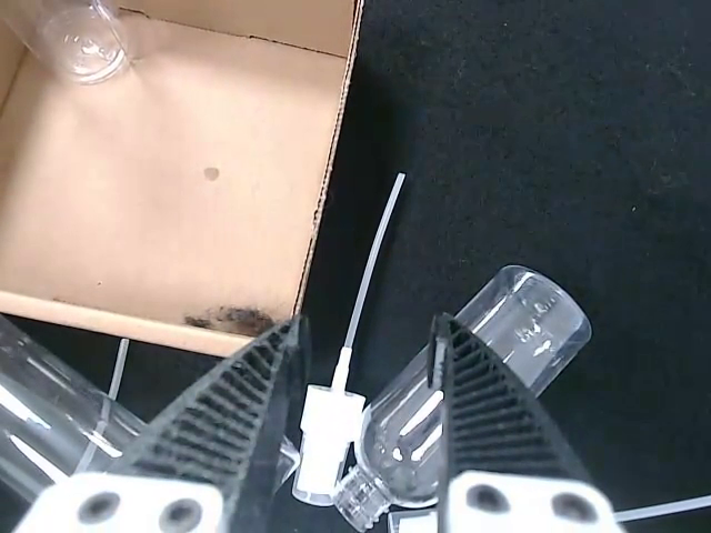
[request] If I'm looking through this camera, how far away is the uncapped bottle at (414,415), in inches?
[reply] I'd say 6.9 in.
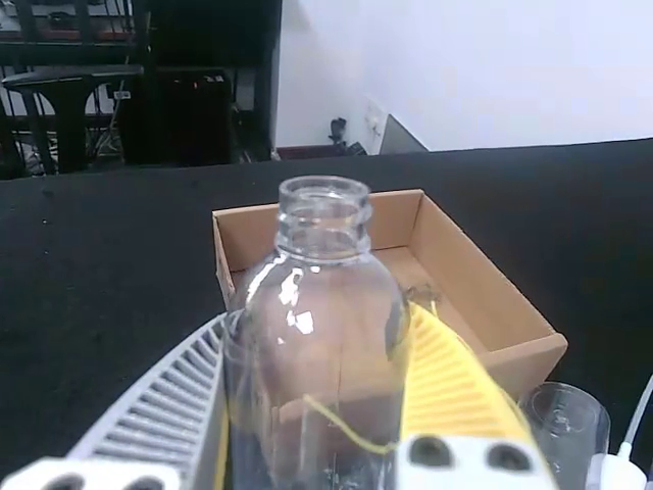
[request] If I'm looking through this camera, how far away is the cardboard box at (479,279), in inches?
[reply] I'd say 11.8 in.
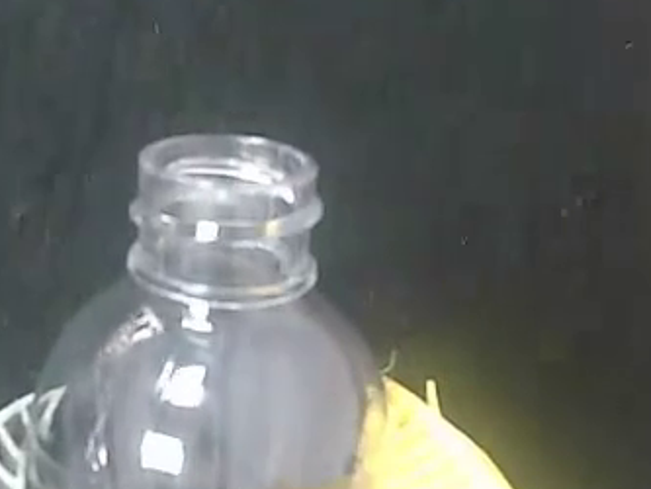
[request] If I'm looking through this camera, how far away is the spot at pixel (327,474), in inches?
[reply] I'd say 3.8 in.
